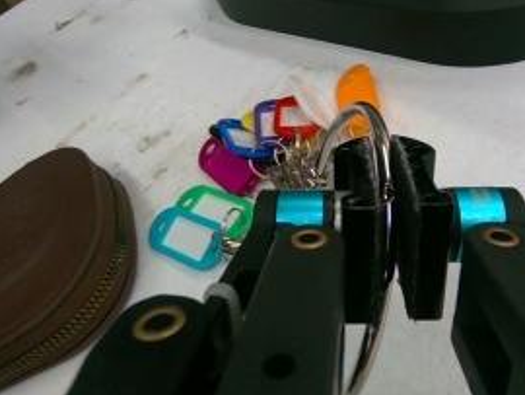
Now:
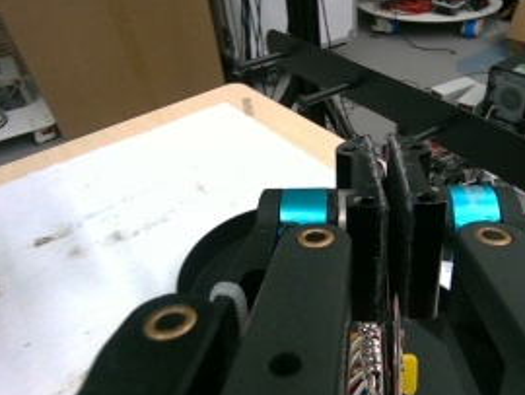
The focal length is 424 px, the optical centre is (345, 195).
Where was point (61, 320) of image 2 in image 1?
[102, 58]
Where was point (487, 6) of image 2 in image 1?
out of view
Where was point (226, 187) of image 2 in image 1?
out of view
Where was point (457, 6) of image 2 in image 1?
out of view
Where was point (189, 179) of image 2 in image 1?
out of view
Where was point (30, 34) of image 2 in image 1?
out of view
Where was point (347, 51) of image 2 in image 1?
out of view
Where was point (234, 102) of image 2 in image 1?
out of view
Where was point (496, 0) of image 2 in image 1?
out of view
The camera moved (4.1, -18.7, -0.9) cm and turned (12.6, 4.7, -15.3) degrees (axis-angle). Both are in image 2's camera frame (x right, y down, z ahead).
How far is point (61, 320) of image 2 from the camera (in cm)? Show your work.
In image 1: (102, 58)
Lens distortion: small
Corrected for the turn = (102, 58) rotated by (-12.6, -4.7, 15.3) degrees = (104, 89)
Disparity in y = 89 − 320 = -231 px
Pixels from centre = 89 − 195 = -106 px
Depth = (focal length × move down − pixels from centre × move ahead) / disparity = (424 × (-18.7) − (-106) × (-0.9)) / (-231) = (-7928.8 − 95.4) / (-231) = -8024.2 / (-231) = 34.7 cm
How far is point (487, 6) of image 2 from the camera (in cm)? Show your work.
In image 1: out of view, so can't triangulate
Depth by eye ≈ 269.9 cm
